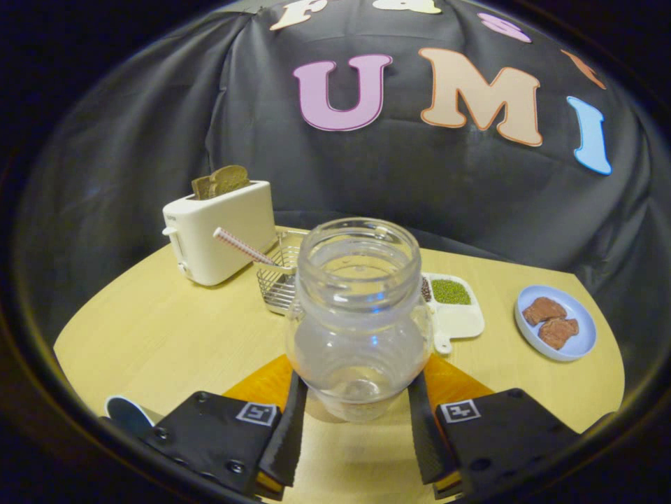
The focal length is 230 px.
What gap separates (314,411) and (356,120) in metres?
0.72

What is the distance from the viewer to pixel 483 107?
37.3 centimetres

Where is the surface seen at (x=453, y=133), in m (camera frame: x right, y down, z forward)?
(0.288, -0.355, 0.455)

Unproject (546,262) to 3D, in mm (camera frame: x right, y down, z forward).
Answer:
(635, 27, 477)

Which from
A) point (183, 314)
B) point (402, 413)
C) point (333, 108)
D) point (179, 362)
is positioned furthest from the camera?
point (333, 108)

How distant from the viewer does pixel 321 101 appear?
1.800 ft

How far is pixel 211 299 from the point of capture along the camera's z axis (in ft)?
1.16

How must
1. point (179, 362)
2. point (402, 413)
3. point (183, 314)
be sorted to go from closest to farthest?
point (402, 413) → point (179, 362) → point (183, 314)

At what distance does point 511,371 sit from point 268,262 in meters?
0.36

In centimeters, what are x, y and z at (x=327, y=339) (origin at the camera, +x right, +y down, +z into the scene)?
(-0.4, 3.8, 8.1)

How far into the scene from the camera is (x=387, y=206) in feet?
2.12

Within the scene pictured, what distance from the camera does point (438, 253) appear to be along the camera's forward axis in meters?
0.47

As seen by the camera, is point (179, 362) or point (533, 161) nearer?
point (179, 362)

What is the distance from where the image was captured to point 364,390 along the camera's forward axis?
0.264ft

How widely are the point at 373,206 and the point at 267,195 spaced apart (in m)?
0.33

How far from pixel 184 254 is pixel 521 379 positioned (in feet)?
1.89

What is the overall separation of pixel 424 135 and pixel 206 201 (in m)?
0.53

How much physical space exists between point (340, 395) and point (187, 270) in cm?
40.2

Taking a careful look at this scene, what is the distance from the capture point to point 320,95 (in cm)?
53.7

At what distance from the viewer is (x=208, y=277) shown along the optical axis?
37.0 cm

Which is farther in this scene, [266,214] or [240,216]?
[266,214]

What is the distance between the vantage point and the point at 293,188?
755 mm

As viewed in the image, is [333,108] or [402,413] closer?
[402,413]
